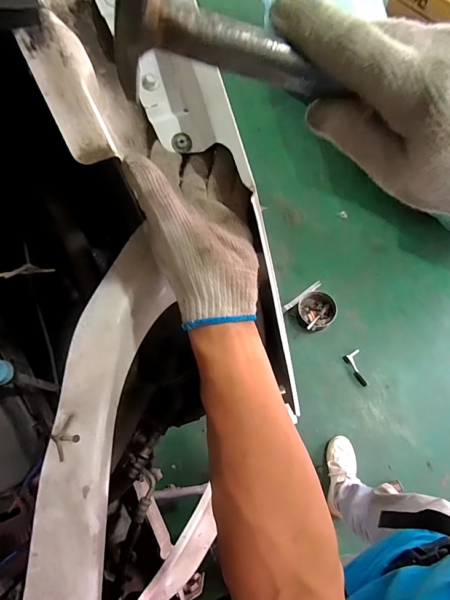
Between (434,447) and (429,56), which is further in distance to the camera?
(434,447)

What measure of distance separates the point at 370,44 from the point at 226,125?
157 mm

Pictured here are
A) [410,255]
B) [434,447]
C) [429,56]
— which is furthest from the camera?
[410,255]

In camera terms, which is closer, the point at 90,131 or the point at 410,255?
the point at 90,131

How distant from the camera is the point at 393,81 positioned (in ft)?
0.58

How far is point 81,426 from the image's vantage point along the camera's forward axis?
30.5 cm

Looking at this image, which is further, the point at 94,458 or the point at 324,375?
the point at 324,375

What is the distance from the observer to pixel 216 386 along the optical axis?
0.28 m

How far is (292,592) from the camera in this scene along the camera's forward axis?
23.1 cm

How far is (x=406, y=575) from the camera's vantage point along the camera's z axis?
1.098 ft

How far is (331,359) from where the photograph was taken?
1.45 m

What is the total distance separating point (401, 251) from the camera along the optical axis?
167.4 centimetres

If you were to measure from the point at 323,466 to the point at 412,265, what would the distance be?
39.33 inches

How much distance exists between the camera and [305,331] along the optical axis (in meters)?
1.50

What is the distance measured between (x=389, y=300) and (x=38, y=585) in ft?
5.31

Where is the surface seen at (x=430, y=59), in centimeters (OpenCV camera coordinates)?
(9.6, -10.9, 17.1)

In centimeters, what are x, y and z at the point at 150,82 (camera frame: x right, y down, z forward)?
(-6.0, -18.3, 34.7)

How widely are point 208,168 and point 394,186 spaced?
0.597ft

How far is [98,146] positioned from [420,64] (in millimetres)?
223

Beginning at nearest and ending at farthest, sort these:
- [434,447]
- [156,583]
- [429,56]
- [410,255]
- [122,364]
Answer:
[429,56]
[122,364]
[156,583]
[434,447]
[410,255]

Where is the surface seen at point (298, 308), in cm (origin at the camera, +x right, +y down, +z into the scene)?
(31.5, 4.8, 150.0)

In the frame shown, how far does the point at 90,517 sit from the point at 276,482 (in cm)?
15.2

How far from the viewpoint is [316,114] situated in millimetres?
220
